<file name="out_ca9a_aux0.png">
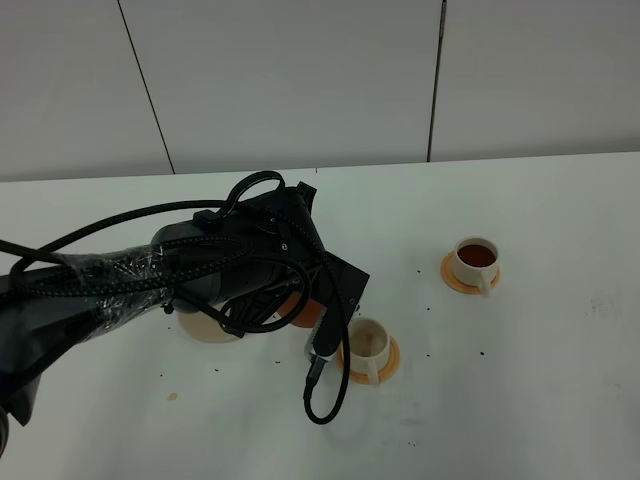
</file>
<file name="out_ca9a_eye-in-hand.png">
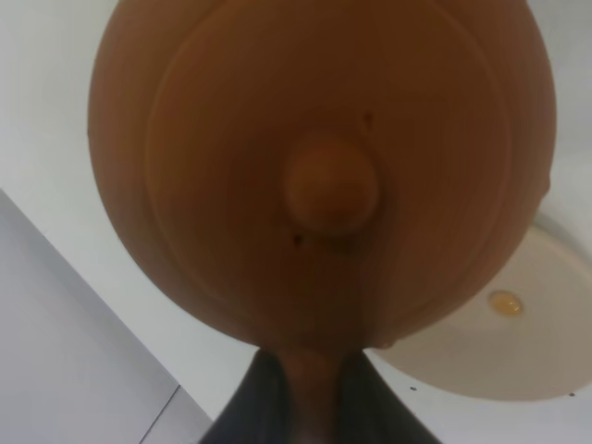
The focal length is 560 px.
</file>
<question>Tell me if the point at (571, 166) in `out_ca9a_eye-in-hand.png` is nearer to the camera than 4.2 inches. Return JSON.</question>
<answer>{"answer": false}</answer>
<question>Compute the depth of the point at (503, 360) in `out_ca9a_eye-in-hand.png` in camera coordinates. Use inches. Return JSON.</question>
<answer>{"answer_in": 9.6}</answer>
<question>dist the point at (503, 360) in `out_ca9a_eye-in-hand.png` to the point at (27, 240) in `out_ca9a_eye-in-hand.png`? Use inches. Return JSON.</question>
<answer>{"answer_in": 11.1}</answer>
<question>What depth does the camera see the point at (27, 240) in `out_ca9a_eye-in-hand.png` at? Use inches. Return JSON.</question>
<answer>{"answer_in": 13.8}</answer>
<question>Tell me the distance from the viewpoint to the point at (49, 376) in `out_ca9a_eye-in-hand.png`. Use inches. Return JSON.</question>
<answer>{"answer_in": 14.7}</answer>
